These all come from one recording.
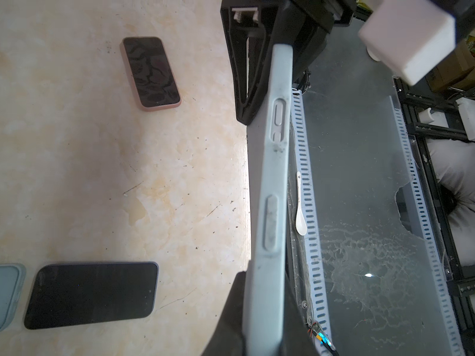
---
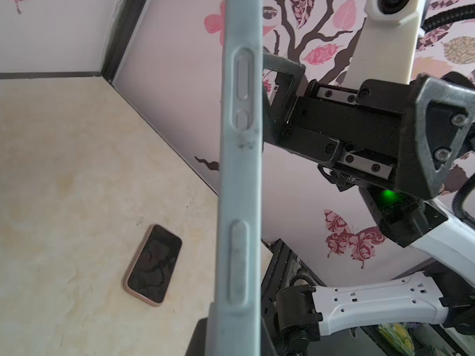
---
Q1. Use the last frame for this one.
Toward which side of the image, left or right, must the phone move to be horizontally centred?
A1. right

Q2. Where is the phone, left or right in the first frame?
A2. left

